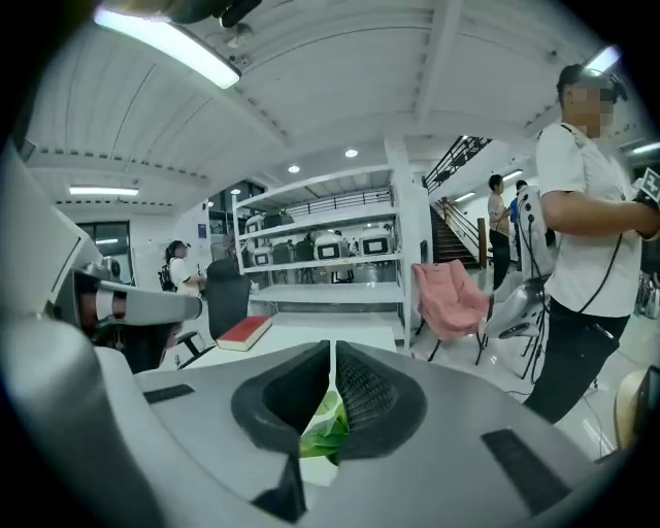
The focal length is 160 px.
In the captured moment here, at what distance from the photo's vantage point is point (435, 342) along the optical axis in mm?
1470

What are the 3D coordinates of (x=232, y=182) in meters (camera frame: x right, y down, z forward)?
(-1.936, -1.613, 2.493)

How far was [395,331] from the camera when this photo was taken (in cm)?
161.9

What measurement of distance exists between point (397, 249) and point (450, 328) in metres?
0.908

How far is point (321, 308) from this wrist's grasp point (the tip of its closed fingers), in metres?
2.404

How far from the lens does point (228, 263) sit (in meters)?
1.074

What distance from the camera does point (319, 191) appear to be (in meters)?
1.781

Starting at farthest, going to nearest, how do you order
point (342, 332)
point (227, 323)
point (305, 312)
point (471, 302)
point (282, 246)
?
1. point (305, 312)
2. point (282, 246)
3. point (471, 302)
4. point (227, 323)
5. point (342, 332)

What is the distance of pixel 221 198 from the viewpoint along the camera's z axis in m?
4.880

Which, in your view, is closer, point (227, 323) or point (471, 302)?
point (227, 323)

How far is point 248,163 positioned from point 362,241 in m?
2.534

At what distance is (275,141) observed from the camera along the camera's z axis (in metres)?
1.755

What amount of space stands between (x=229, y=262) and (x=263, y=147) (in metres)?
2.217

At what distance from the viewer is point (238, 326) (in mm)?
709

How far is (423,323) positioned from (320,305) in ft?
4.929

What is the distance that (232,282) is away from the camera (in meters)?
1.066

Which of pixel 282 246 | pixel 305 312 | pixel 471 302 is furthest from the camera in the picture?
pixel 305 312

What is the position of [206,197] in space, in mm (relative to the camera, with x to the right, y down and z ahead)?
(-2894, -1560, 2831)

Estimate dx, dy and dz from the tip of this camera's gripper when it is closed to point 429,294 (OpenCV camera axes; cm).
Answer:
(96.4, 23.6, 126.9)

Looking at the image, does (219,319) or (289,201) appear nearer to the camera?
(219,319)

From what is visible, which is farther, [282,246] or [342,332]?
[282,246]

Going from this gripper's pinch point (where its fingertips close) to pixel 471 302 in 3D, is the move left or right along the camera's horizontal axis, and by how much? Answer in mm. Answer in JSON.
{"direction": "right", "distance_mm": 1411}

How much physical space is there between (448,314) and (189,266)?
5509 millimetres

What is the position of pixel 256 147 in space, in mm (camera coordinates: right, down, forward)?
(-1234, -1899, 2013)

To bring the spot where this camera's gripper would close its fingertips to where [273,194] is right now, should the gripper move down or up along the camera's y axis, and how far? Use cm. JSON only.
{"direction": "up", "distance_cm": 85.0}

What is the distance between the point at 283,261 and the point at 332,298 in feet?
2.524

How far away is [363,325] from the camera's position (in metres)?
1.887
